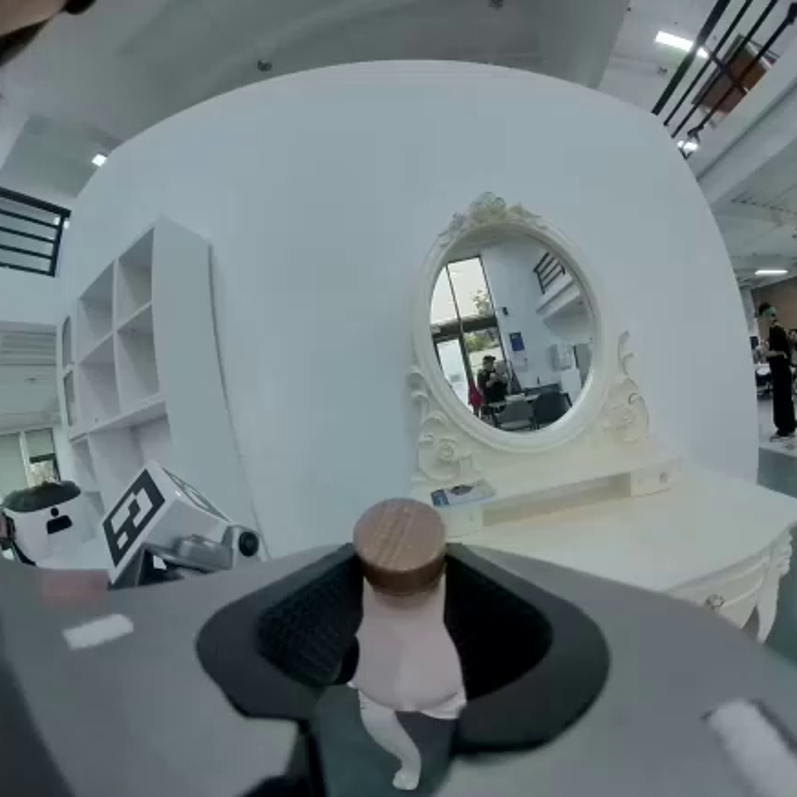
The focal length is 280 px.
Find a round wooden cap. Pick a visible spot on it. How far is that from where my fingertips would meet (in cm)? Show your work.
Where the fingertips would meet: at (389, 537), depth ~ 10.7 cm
Round wooden cap: at (401, 545), depth ~ 7.6 cm
Forward = object depth - fingertip depth = 7.6 - 10.7 = -3.1 cm
Right of the fingertips ~ 0.6 cm
Down from the fingertips ~ -1.3 cm
Total distance = sqrt(forward**2 + right**2 + down**2) = sqrt((-3.1)**2 + 0.6**2 + (-1.3)**2) = 3.4 cm
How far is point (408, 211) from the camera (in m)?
0.739
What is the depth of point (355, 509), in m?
0.857
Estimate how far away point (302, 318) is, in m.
0.850
